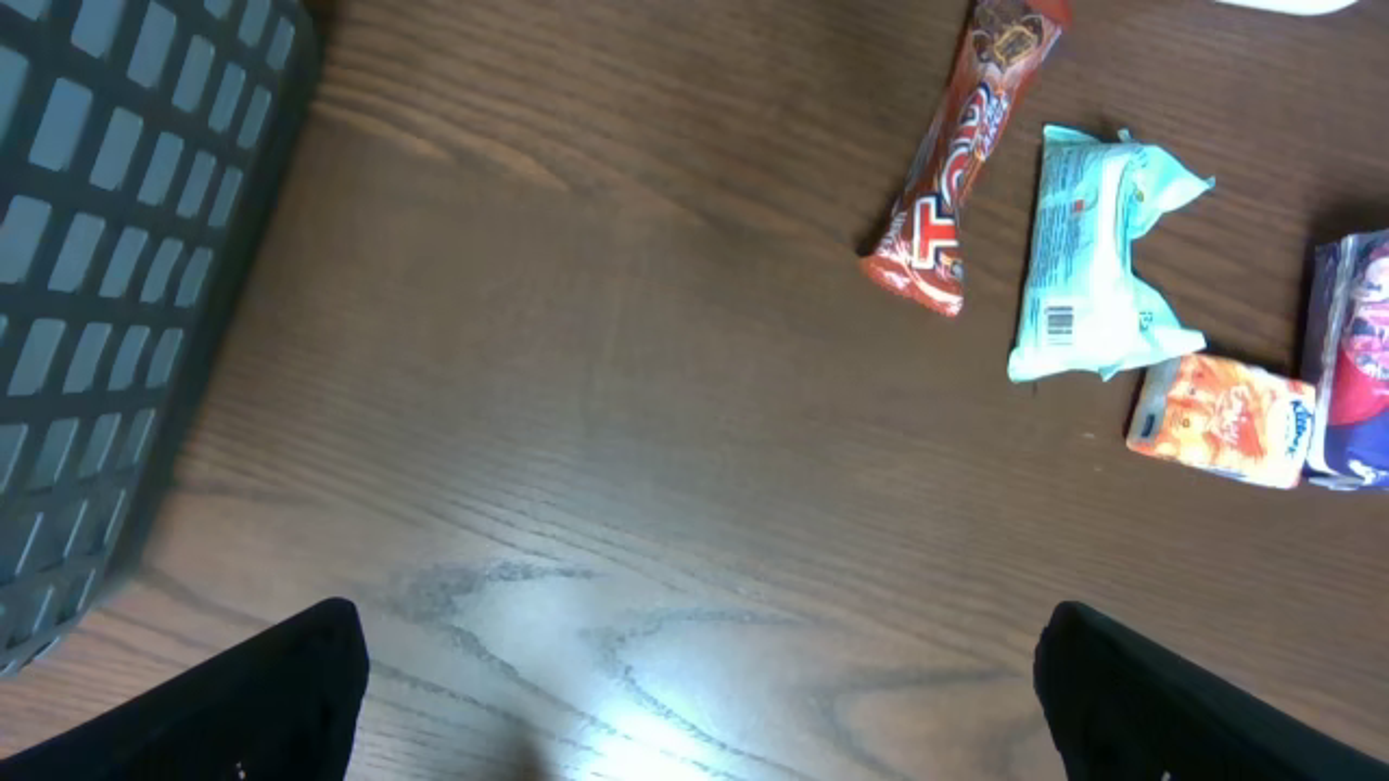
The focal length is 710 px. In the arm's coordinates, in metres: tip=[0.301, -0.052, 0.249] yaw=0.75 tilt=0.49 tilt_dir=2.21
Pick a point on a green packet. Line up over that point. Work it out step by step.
Green packet: at (1097, 324)
Going straight down, the gripper lands at: (665, 472)
Error right in the picture ~ 0.198 m
Error up in the picture ~ 0.073 m
Picture right, in the arm's axes = (cos(yaw), sin(yaw)) = (cos(0.75), sin(0.75)) = (0.732, 0.682)
Picture up, in the arm's axes = (-sin(yaw), cos(yaw)) = (-0.682, 0.732)
Move = error right * picture right + error up * picture up = 0.198 * (0.732, 0.682) + 0.073 * (-0.682, 0.732) = (0.095, 0.188) m
Goal = tip + move = (0.301, -0.052) + (0.095, 0.188) = (0.396, 0.136) m
Distance to move = sqrt(0.095**2 + 0.188**2) = 0.211 m
Already lined up (within 0.02 m)? 0.211 >= 0.02, so no
